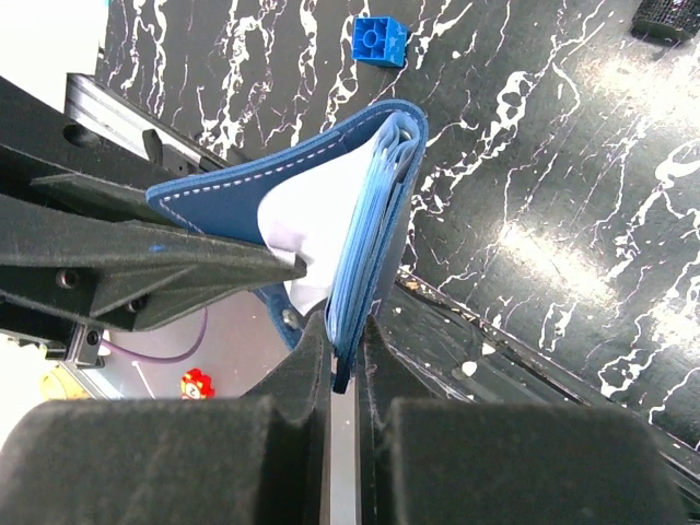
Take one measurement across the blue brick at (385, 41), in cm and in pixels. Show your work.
Real span ≈ 4.9 cm
Edge pixels: (352, 39), (406, 43)
Span in pixels = sqrt((406 - 352)^2 + (43 - 39)^2) = 54 px
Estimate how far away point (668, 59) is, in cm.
29.4
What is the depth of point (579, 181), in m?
0.338
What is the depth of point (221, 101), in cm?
50.3
